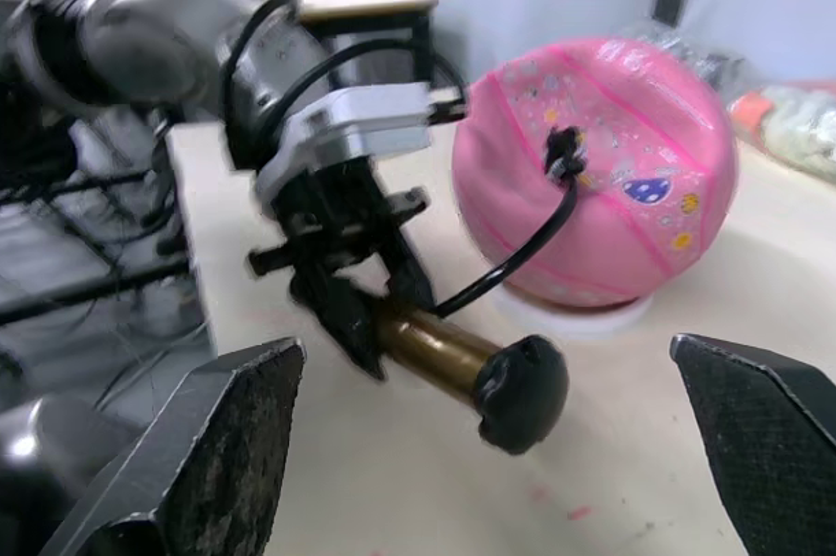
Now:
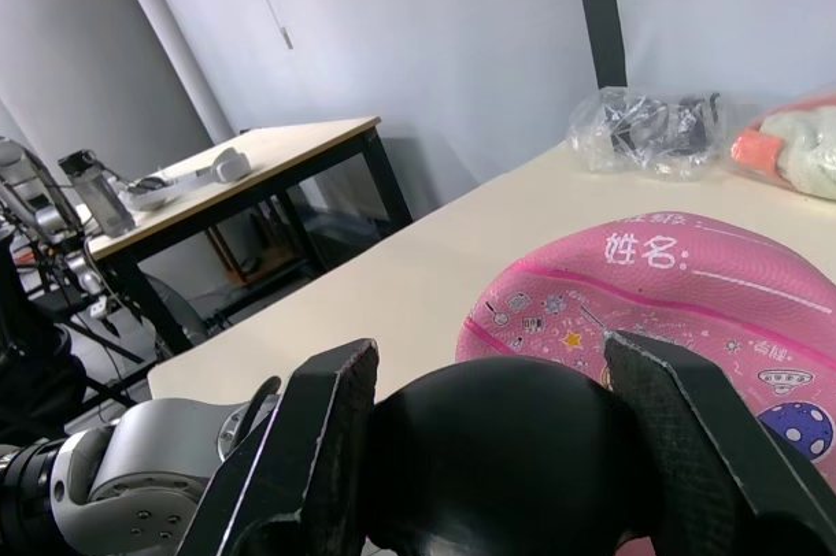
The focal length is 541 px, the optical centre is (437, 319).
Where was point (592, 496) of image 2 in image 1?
on the gripper
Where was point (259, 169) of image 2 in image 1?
[312, 8]
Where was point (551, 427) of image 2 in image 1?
on the gripper
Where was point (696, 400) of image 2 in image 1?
on the gripper
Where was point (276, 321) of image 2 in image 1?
hidden
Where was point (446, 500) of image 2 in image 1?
on the gripper
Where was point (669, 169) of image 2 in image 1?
hidden
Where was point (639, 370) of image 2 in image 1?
on the gripper
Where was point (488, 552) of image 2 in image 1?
on the gripper
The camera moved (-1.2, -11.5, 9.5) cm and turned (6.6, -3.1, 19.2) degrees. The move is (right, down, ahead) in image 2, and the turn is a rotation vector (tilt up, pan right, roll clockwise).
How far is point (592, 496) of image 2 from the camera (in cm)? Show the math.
In image 1: it moves with the camera, so can't triangulate
Depth by eye ≈ 6.7 cm
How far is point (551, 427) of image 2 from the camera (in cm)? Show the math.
In image 1: it moves with the camera, so can't triangulate
Depth by eye ≈ 7.3 cm
